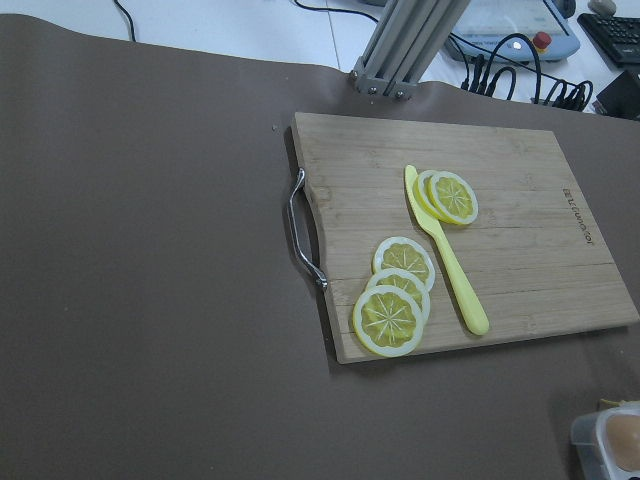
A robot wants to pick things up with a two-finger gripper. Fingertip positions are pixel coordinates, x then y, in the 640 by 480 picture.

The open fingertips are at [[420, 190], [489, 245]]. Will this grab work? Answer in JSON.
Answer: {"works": false, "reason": "finger_hits_object"}

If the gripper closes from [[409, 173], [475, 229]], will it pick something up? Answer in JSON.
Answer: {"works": true}

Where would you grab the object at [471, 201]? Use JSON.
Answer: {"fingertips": [[418, 248], [469, 259]]}

